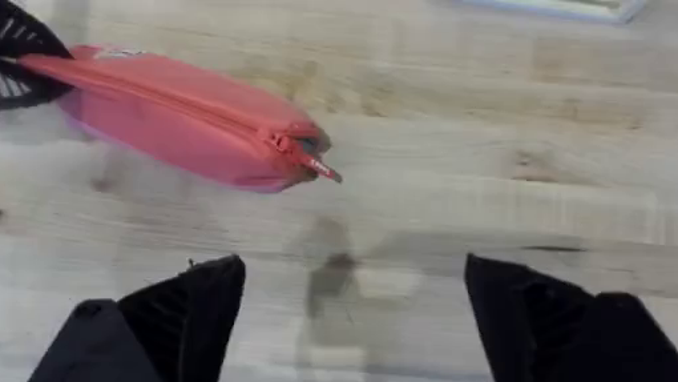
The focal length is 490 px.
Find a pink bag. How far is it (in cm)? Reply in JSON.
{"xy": [208, 124], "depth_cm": 35.0}
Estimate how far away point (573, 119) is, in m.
0.436
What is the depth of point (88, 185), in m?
0.435
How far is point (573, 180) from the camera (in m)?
0.432
